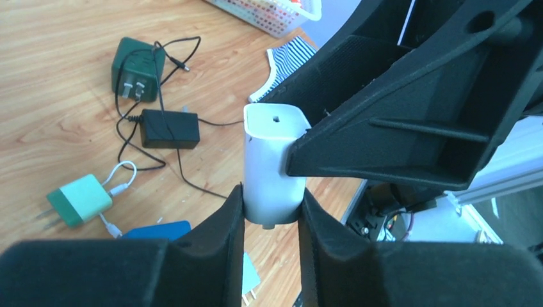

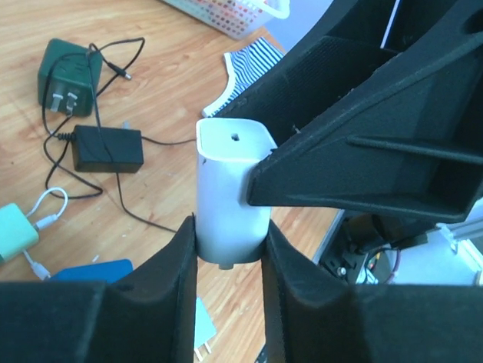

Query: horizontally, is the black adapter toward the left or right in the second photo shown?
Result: Left
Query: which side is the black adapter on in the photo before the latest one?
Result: Left
